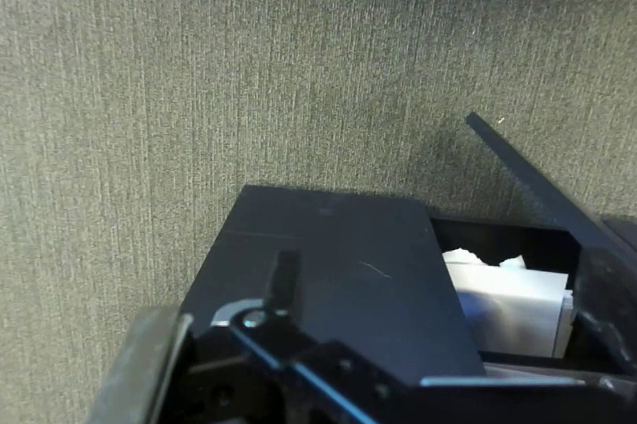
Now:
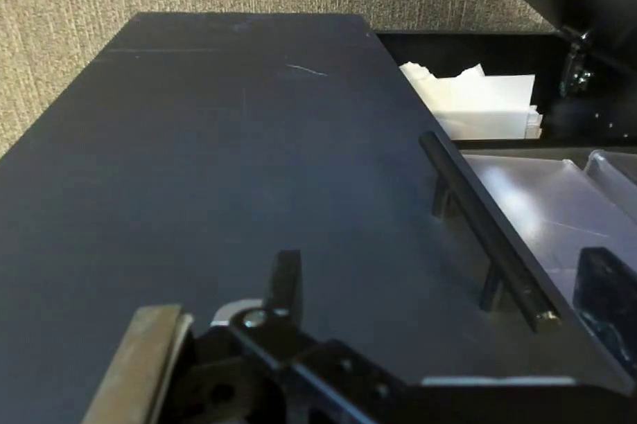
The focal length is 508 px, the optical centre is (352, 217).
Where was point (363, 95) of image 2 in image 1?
[417, 306]
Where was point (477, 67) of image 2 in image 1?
[519, 258]
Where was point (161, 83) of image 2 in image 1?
[264, 273]
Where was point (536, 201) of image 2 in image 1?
out of view
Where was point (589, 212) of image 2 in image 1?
out of view
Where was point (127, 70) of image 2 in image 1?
[239, 255]
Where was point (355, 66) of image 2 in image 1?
[414, 268]
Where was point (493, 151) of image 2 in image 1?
[519, 365]
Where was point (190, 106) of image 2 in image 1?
hidden
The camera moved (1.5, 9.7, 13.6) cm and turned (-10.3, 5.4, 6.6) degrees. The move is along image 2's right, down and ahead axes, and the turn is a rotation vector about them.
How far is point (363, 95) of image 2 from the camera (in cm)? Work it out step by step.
In image 1: (417, 306)
Lens distortion: small
With the camera's turn undone = (417, 306) rotated by (10.3, -5.4, -6.6) degrees = (373, 208)
Parallax in y = 208 - 95 = 113 px
Pixels from centre = 208 - 217 = -9 px
Depth = (focal length * move down - pixels from centre * move ahead) / parallax = (508 * 9.7 - (-9) * 13.6) / 113 = (4927.6 - (-122.4)) / 113 = 5050 / 113 = 44.7 cm
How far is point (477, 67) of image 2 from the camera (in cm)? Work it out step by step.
In image 1: (519, 258)
Lens distortion: small
With the camera's turn undone = (519, 258) rotated by (10.3, -5.4, -6.6) degrees = (466, 150)
Parallax in y = 150 - 67 = 83 px
Pixels from centre = 150 - 217 = -67 px
Depth = (focal length * move down - pixels from centre * move ahead) / parallax = (508 * 9.7 - (-67) * 13.6) / 83 = (4927.6 - (-911.2)) / 83 = 5838.8 / 83 = 70.3 cm
